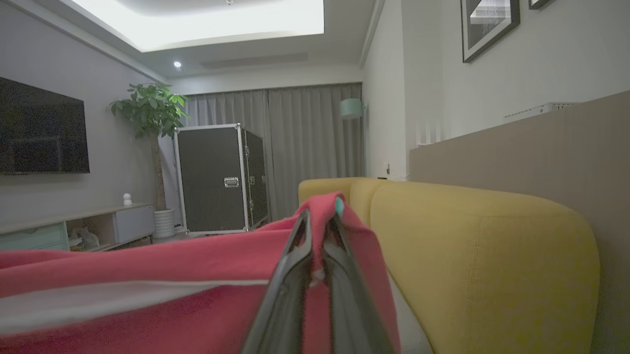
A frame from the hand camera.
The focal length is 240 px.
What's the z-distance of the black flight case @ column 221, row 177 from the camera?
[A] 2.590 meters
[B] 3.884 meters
A
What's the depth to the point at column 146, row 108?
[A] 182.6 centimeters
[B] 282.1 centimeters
B
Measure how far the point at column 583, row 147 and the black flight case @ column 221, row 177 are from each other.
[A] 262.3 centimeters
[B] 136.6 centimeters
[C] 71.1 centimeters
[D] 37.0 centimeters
A
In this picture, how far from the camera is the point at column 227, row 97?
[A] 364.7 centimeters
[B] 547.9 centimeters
A
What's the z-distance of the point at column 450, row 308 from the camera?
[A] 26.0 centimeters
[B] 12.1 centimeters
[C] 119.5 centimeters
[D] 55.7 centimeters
D
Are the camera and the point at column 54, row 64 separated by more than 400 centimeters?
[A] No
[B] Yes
A
